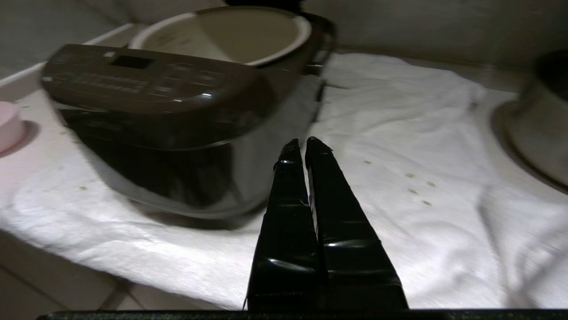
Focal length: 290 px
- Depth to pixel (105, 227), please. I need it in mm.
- roughly 352 millimetres
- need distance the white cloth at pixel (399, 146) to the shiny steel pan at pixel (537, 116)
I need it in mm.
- roughly 179 millimetres
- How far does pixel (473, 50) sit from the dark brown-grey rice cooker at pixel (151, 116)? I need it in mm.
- roughly 626 millimetres
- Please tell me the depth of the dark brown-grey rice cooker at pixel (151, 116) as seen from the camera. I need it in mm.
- roughly 212 millimetres
